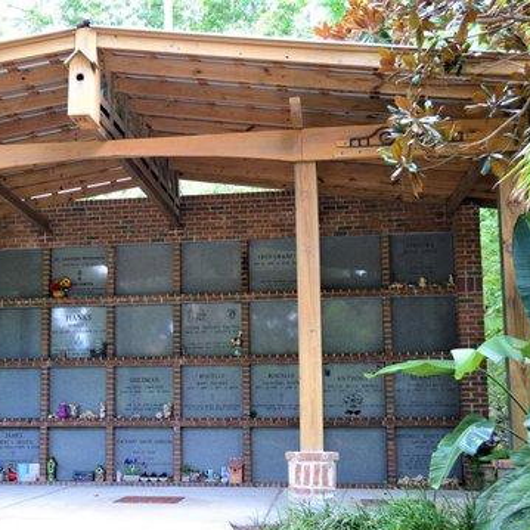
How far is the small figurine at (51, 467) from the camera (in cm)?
1031.2
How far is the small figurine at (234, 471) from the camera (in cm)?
986.7
